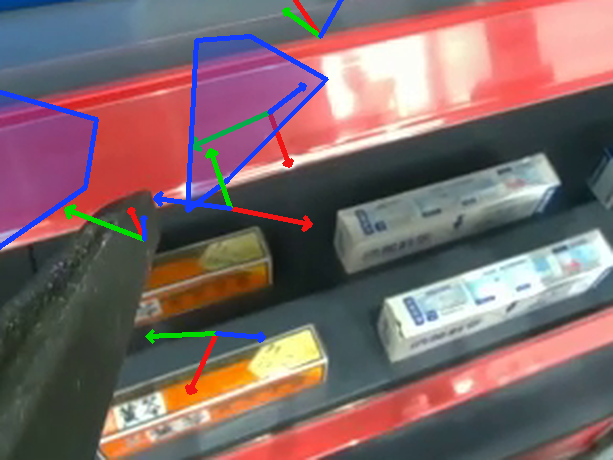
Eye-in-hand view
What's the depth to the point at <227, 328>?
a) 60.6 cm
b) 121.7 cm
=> a) 60.6 cm
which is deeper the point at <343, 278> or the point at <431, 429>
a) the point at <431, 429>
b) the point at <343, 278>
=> a) the point at <431, 429>
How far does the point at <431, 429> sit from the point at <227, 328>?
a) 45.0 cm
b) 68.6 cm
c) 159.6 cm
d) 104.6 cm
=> a) 45.0 cm
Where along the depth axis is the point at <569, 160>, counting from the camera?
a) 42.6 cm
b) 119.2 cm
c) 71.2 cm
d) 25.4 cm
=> c) 71.2 cm
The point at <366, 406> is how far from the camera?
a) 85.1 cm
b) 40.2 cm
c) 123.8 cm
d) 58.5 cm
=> d) 58.5 cm
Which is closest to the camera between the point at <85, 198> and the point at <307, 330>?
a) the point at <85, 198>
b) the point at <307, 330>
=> a) the point at <85, 198>
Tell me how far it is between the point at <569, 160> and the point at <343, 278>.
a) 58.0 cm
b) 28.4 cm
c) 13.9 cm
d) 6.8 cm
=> b) 28.4 cm
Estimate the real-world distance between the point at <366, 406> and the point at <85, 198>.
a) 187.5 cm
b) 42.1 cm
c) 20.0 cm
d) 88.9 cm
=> b) 42.1 cm
